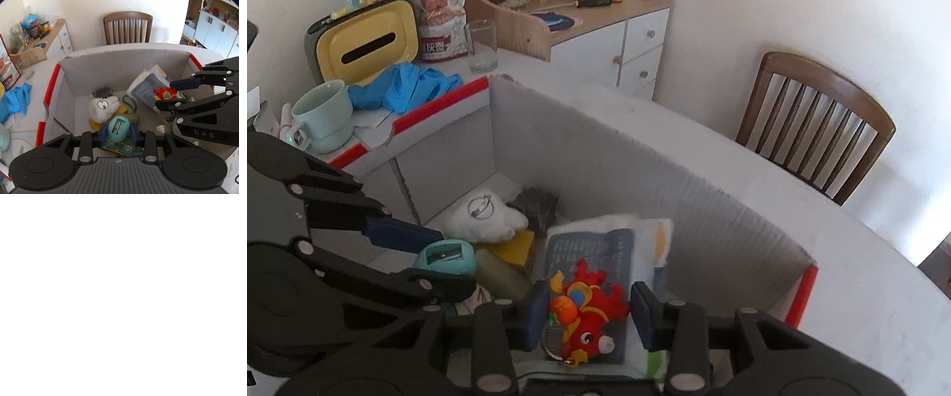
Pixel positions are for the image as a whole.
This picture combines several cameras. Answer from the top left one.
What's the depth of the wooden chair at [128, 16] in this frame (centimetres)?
76.8 cm.
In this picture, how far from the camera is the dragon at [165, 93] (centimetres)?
16.2 cm.
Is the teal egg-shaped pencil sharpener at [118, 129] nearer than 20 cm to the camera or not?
Yep.
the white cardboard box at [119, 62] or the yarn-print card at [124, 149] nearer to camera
The yarn-print card.
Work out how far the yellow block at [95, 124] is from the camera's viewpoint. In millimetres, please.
189 mm.
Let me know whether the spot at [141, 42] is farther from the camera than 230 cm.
Nope.
